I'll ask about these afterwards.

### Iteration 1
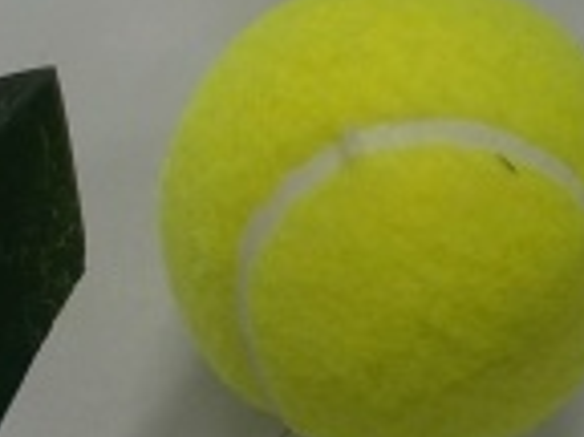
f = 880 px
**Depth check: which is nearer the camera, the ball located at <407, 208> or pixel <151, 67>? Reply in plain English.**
I'd say the ball located at <407, 208>.

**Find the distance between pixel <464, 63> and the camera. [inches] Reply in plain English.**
It's 3.8 in away.


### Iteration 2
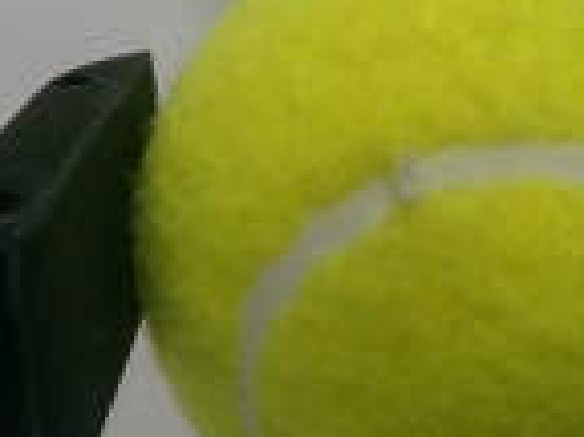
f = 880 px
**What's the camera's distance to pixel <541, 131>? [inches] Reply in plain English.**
The depth is 2.8 in.

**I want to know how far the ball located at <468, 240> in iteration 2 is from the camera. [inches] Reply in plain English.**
I'd estimate 2.8 in.

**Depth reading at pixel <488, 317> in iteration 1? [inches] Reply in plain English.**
It's 3.7 in away.


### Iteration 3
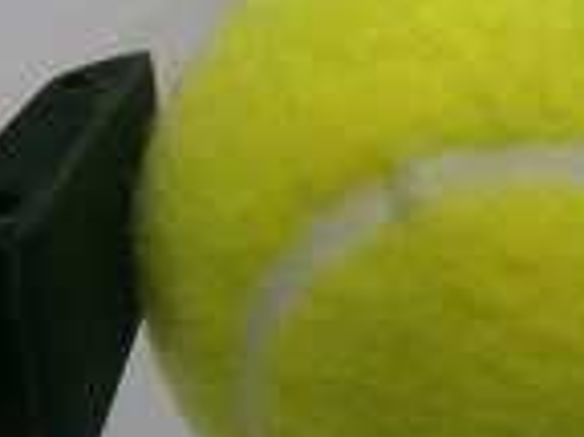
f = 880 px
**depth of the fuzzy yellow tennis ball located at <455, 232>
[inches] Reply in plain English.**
Maybe 2.8 in.

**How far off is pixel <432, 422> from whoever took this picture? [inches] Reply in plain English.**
3.0 in or so.

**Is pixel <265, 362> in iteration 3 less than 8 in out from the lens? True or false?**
True.


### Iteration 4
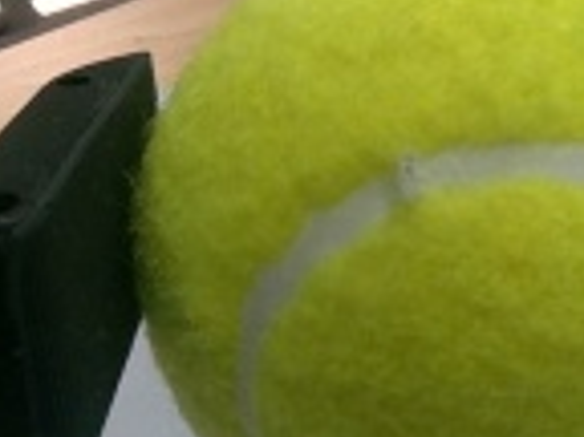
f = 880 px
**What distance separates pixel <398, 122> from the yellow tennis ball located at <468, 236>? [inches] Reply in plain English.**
About 0.5 in apart.

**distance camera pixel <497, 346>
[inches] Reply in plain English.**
About 2.9 in from the camera.

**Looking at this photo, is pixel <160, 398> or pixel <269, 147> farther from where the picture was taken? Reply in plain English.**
It would be pixel <160, 398>.

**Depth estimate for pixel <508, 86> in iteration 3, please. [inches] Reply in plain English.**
2.9 in, roughly.

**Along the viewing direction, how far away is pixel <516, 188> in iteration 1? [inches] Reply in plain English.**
The camera is 3.6 in from pixel <516, 188> in iteration 1.

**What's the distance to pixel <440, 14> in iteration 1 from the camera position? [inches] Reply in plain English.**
Around 4.0 in.

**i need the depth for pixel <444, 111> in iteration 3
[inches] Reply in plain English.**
Depth: 2.9 in.

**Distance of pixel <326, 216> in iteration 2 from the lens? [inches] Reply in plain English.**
Depth: 3.0 in.

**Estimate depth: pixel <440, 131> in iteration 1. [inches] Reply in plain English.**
The depth is 3.7 in.

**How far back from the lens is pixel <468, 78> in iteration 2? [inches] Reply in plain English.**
Looks like 2.9 in.

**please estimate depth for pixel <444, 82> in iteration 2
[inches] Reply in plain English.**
It's 2.9 in away.

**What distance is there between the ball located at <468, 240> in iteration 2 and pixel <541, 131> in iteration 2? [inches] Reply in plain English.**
It's about 0.4 in.

